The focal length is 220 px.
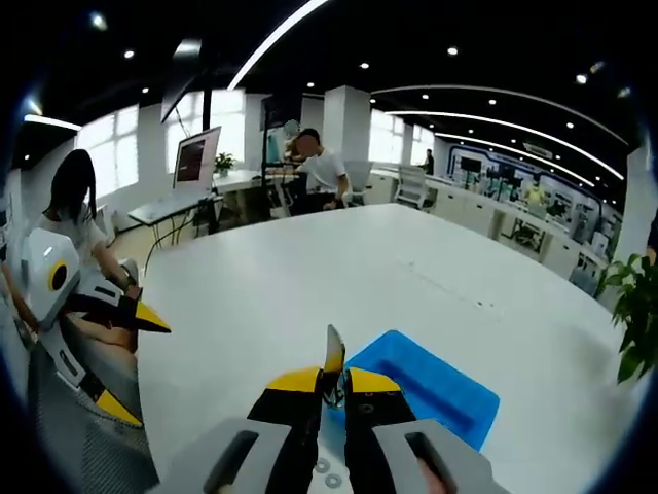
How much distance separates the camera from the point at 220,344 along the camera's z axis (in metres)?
0.267

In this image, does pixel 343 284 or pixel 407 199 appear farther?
pixel 407 199

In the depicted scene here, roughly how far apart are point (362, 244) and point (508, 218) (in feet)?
12.170

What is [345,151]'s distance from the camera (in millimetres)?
3373

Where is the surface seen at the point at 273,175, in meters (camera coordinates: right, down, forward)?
(-0.586, -0.866, 2.020)

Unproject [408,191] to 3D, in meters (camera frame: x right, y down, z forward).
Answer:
(1.017, -0.921, 2.659)

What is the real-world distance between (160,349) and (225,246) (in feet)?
1.186

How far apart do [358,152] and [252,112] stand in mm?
2288

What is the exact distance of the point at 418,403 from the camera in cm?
20.0

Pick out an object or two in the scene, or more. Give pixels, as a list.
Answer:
- tweezers (334, 355)

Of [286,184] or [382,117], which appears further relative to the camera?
[382,117]

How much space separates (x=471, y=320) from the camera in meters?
0.332

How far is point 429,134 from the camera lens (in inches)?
194.16

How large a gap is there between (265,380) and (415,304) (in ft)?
0.936

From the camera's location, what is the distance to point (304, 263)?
48.6 centimetres

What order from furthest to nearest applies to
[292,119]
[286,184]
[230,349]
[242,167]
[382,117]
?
[382,117] > [242,167] > [286,184] > [292,119] > [230,349]

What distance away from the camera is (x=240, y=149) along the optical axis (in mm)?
3611

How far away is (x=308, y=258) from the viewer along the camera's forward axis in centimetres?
50.6
